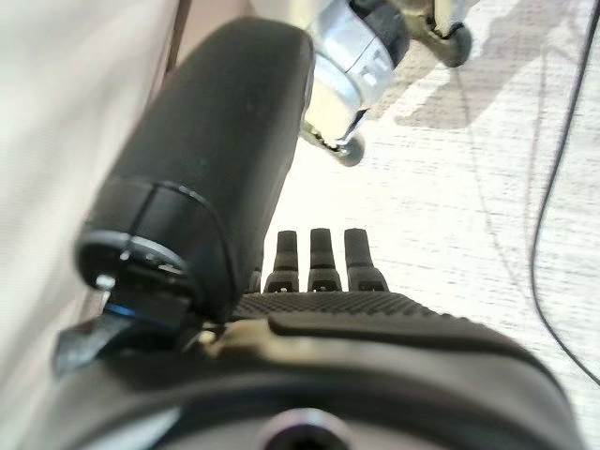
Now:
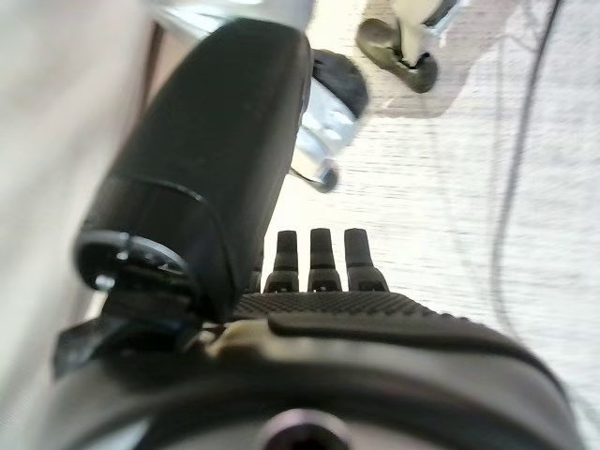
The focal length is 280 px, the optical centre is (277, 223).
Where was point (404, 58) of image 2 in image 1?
[437, 27]
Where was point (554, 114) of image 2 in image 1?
[596, 94]
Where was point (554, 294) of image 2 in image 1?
[591, 283]
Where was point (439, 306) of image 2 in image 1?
[465, 289]
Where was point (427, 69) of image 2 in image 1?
[461, 41]
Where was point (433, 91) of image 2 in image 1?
[467, 64]
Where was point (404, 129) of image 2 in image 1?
[435, 104]
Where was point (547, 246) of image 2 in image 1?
[586, 230]
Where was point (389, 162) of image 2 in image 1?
[418, 137]
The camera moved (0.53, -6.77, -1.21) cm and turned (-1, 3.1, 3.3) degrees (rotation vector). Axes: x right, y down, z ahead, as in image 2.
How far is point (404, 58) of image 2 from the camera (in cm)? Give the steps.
Match in image 1: (437, 27)
Lens distortion: small
With the camera's turn undone = (437, 27) rotated by (1, -3.1, -3.3) degrees = (408, 17)
Parallax in y = 17 - 58 = -41 px
Pixels from centre = 17 - 223 = -206 px
Depth = (focal length × move down - pixels from centre × move ahead) / parallax = (280 × (-6.77) - (-206) × (-1.21)) / (-41) = (-1895.6 - 249.26) / (-41) = -2144.86 / (-41) = 52.3 cm
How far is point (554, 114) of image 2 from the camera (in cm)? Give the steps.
Match in image 1: (596, 94)
Lens distortion: too large to triangulate
Depth by eye ≈ 51.2 cm
